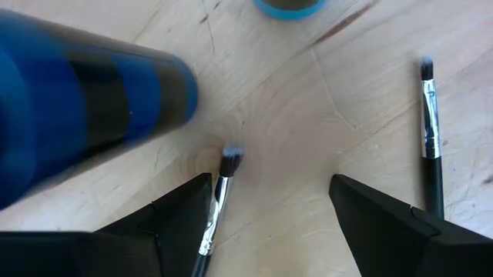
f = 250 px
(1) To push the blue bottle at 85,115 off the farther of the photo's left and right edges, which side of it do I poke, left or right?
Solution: left
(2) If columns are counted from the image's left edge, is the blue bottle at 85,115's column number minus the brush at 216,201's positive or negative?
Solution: negative
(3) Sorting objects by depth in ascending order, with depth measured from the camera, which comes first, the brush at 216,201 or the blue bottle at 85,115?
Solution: the blue bottle
